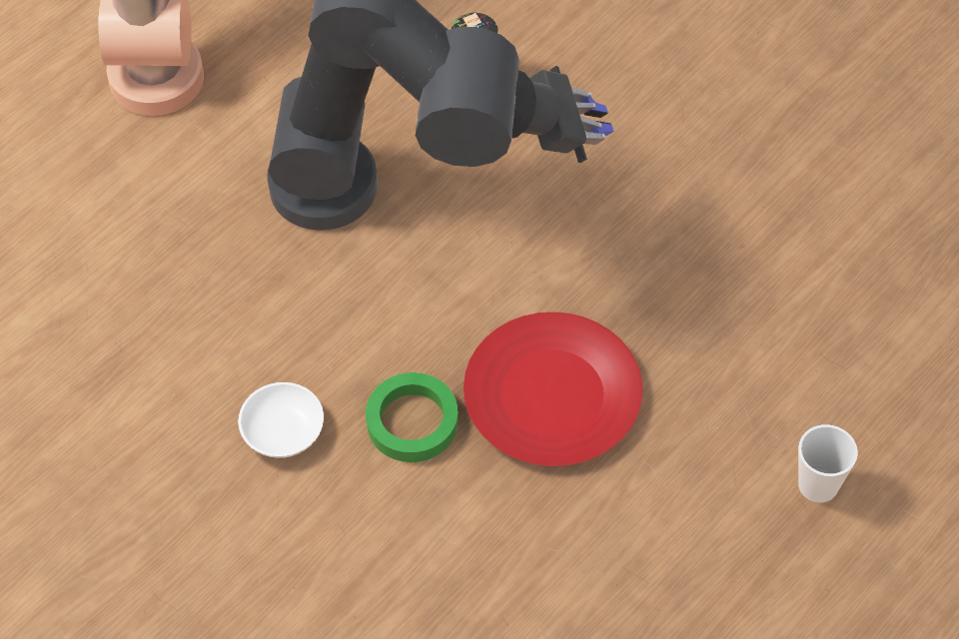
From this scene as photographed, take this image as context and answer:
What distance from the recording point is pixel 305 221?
255.9cm

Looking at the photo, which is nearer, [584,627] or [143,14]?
[584,627]

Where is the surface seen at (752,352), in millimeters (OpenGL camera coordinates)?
(333, -41, -2471)

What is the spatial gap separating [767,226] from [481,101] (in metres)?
0.54

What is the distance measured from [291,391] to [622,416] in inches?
15.65

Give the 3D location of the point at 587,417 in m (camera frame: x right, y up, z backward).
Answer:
(0.129, -0.117, -2.420)

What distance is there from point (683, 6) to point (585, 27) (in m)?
0.14

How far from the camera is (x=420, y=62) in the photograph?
7.333 ft

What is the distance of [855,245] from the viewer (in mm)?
2556

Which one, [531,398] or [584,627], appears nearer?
[584,627]

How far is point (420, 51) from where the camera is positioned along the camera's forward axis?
223.7 cm

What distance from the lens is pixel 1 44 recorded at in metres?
2.75

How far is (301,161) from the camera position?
2.47 meters

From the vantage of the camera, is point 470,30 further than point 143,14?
No

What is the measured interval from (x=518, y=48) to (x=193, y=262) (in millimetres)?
539

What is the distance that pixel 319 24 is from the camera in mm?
2253

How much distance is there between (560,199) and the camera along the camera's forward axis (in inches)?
102.31

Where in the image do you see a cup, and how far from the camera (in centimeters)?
[824, 461], 236.8 centimeters
